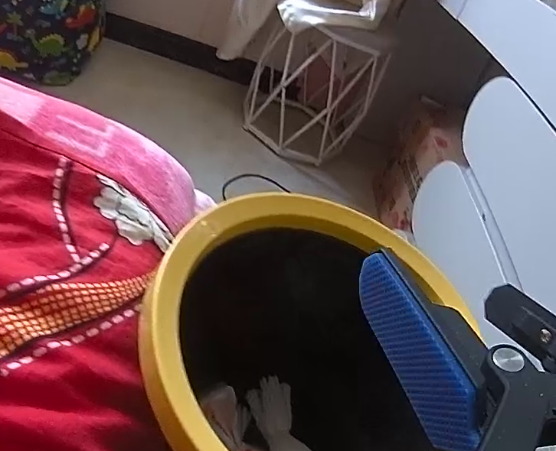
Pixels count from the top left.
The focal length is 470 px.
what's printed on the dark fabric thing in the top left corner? colorful dinosaurs
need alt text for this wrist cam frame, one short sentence A blue-padded gripper reaches over a dark bin with a yellow rim, next to red and pink fabric.
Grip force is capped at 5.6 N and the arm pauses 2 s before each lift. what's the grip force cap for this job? Grip force is capped at 5.6 N.
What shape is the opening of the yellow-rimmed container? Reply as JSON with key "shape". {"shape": "round"}
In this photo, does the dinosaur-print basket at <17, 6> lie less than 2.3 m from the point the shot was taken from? yes
